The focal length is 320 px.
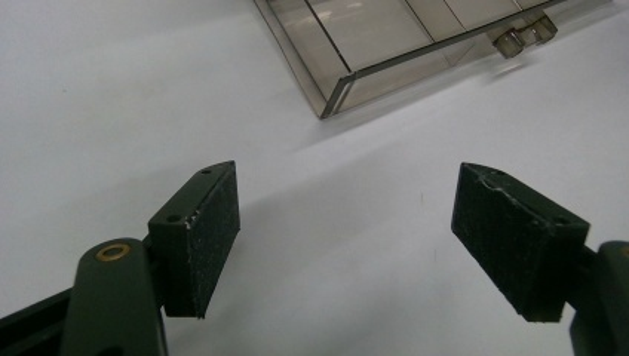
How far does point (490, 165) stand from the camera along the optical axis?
0.15 metres

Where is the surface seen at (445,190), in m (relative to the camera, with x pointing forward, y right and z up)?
(0.140, 0.057, -0.005)

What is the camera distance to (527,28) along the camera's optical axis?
15.9 centimetres

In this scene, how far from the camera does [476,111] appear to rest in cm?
15.8

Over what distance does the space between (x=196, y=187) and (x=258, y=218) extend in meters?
0.04

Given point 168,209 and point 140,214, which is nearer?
point 168,209

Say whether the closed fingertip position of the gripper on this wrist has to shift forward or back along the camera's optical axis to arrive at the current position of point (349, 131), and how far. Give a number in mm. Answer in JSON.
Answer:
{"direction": "forward", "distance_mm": 29}

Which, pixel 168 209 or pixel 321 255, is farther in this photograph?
pixel 321 255

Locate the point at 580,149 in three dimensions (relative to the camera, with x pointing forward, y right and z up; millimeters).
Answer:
(163, 136, 15)

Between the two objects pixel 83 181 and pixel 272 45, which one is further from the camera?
pixel 272 45

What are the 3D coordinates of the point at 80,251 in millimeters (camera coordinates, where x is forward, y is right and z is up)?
(107, -78, -24)

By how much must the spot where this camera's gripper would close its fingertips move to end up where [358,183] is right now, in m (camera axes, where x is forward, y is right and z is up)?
(0.022, 0.008, 0.000)

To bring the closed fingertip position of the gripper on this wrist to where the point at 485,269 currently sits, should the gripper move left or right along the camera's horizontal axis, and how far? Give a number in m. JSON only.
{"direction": "right", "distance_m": 0.035}

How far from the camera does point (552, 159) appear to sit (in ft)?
0.52

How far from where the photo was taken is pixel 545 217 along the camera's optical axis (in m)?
0.07

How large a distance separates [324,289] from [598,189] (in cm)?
14.6

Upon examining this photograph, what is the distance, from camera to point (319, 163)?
0.13m

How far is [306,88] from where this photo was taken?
143 millimetres

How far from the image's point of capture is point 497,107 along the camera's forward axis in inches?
6.37

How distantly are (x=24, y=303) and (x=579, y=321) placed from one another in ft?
0.48

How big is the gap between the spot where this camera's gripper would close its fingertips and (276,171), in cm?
3.1

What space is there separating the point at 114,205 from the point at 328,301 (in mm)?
84

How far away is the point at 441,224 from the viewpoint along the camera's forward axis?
13.4cm

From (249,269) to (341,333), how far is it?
3.9 centimetres

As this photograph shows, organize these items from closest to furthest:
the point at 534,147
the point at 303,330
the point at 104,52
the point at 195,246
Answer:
the point at 195,246
the point at 303,330
the point at 104,52
the point at 534,147

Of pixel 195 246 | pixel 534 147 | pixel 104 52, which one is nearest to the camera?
pixel 195 246

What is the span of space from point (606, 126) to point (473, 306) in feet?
0.43
